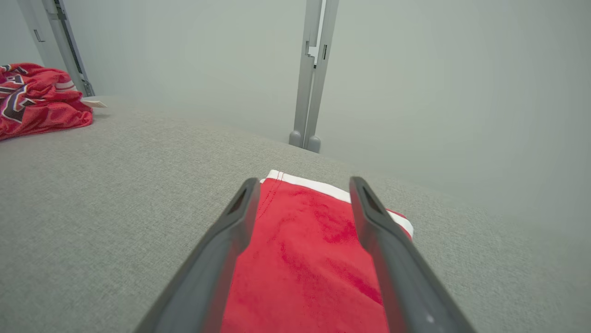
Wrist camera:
A string stretched from the point at (395, 233) to the point at (334, 277) would measure 9.5 centimetres.
Along the optical axis, the point at (149, 18) is offset behind the point at (334, 277) by 58.7 centimetres.
From where the picture was taken, the point at (395, 233) is about 7.6 centimetres away.
From the look of it, the point at (206, 252) is 7.0 centimetres from the camera.
From the viewpoint of this photo, the point at (155, 200) is 25.4 centimetres away.
The point at (40, 122) lies at roughly 34.1 centimetres from the camera.
The distance of the point at (149, 18) from the point at (40, 122) is about 58.9 centimetres.
